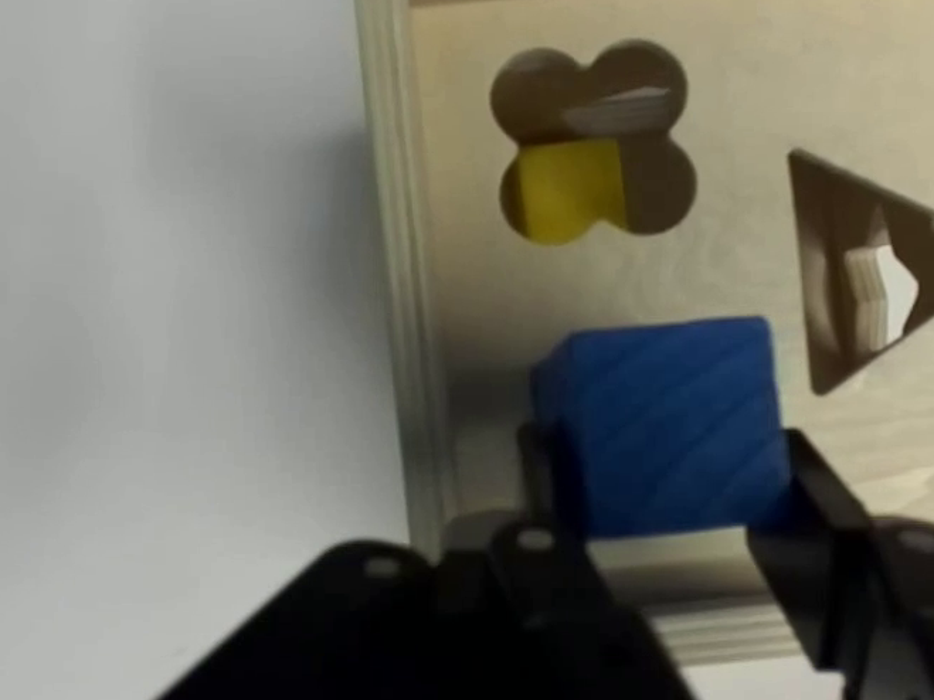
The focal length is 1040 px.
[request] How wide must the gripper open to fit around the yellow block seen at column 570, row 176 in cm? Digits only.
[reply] 2.1
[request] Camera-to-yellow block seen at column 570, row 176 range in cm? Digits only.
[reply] 20.5
